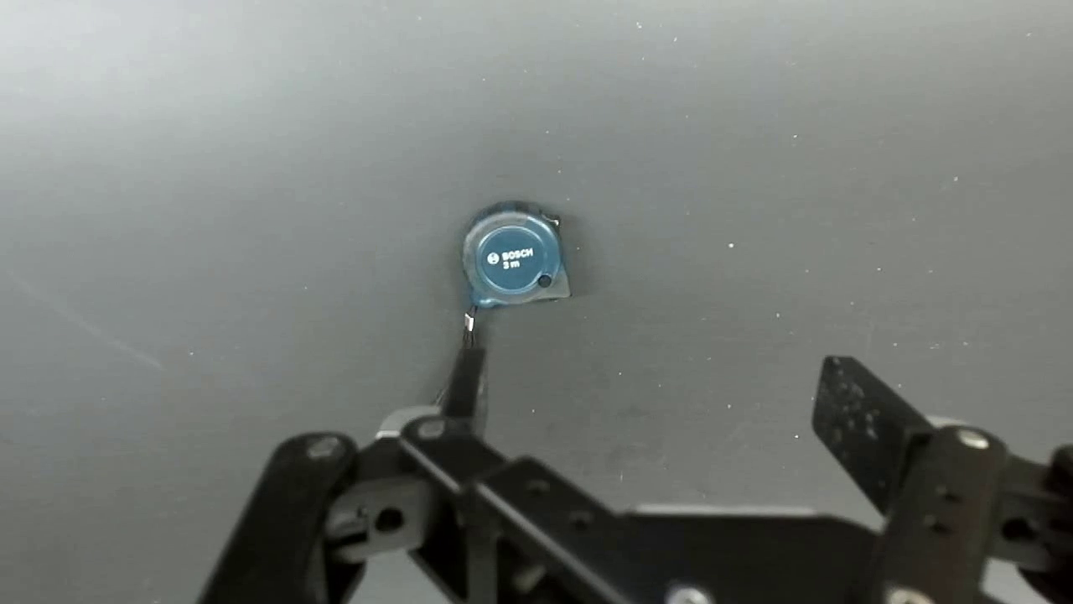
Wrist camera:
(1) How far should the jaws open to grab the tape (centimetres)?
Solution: 5.9cm
